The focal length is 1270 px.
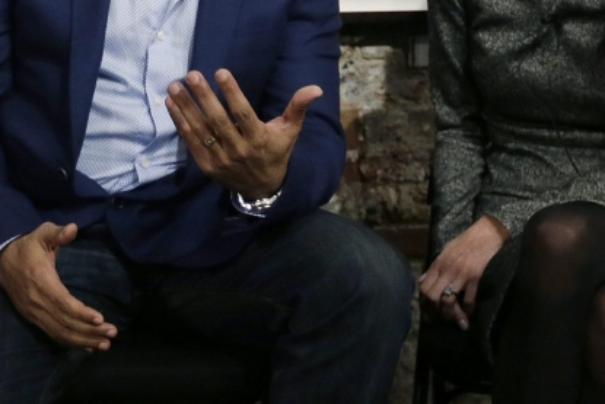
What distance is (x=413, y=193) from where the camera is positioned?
294 centimetres

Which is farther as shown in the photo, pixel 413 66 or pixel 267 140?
pixel 413 66

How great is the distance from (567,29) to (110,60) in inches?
33.3

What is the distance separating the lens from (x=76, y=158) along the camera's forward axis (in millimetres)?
2304

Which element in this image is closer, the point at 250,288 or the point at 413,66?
the point at 250,288

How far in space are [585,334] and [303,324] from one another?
48 centimetres

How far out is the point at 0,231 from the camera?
7.22ft

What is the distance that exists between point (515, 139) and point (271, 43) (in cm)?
51

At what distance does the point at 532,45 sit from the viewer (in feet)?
7.76

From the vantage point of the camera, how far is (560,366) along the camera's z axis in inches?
80.3

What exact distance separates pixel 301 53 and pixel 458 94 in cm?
34

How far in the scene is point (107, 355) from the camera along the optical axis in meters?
2.24

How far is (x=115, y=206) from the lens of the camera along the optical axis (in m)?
2.32

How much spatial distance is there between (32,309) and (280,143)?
50cm

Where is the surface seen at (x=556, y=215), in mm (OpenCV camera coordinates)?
(425, 22, 2111)

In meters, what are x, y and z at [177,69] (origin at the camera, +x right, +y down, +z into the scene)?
(-0.23, -0.24, 2.31)

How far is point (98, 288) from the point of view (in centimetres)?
229

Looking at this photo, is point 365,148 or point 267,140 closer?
point 267,140

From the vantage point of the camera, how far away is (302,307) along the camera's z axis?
7.24 feet

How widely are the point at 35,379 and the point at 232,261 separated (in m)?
0.41

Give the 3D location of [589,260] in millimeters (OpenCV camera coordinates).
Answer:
(470, 95, 2064)
